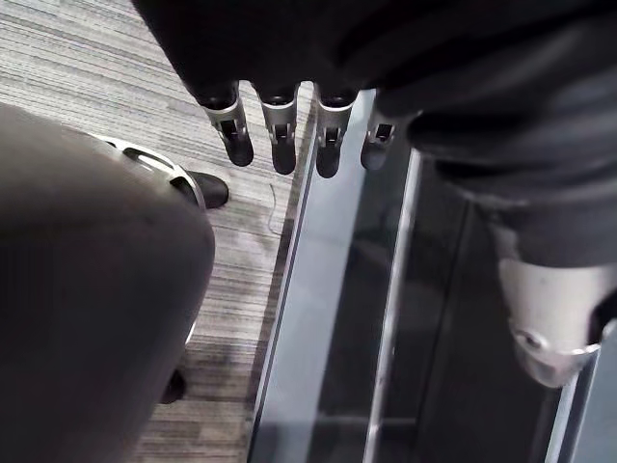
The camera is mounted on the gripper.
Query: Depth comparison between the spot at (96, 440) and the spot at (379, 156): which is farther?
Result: spot at (379, 156)
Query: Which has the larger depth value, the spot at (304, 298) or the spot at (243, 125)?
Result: spot at (304, 298)
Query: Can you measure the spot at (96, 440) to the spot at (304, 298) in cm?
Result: 41.4
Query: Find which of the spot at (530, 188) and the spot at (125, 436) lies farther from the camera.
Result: spot at (125, 436)
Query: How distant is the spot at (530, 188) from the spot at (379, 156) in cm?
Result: 9.1
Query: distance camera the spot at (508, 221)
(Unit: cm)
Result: 7.6
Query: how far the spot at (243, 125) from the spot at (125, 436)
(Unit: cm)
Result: 12.7
